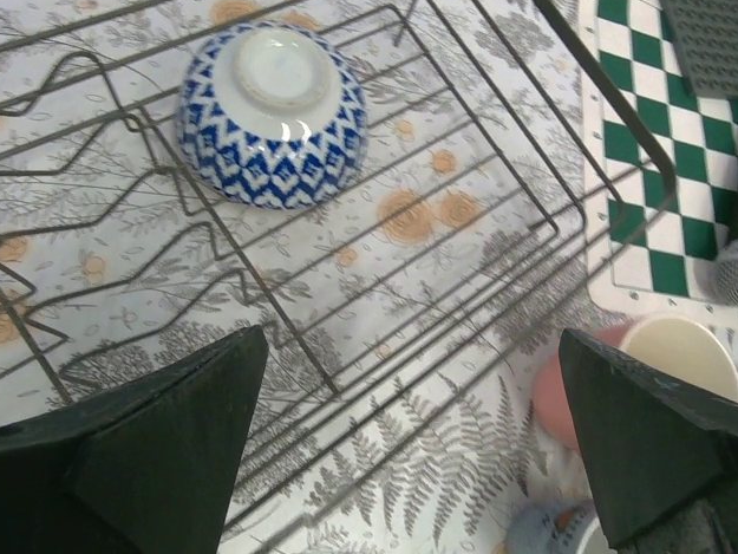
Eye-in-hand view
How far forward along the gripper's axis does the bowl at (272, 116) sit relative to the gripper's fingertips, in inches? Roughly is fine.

6

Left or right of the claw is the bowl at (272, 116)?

left

